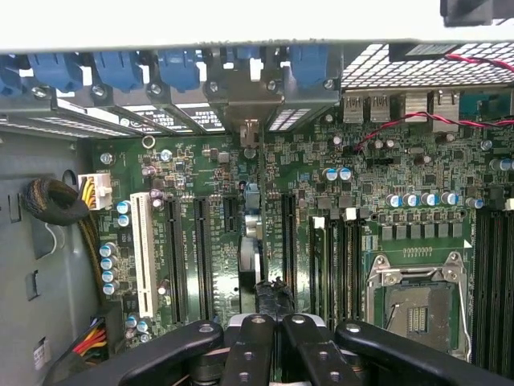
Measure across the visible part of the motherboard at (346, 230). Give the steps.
Actual size ≈ 28.0 cm
Edges: (99, 220), (483, 236)
Apparent size = √((483 - 99)² + (236 - 220)²) = 384 px
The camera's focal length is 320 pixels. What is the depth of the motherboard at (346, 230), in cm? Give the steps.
Depth = focal length · actual size / apparent size = 320 · 28.0 / 384 = 23.3 cm
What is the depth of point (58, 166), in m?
0.193
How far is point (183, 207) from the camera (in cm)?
22.4
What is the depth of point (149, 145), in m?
0.219
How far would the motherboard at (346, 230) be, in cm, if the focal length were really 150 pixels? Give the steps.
Depth = focal length · actual size / apparent size = 150 · 28.0 / 384 = 10.9 cm
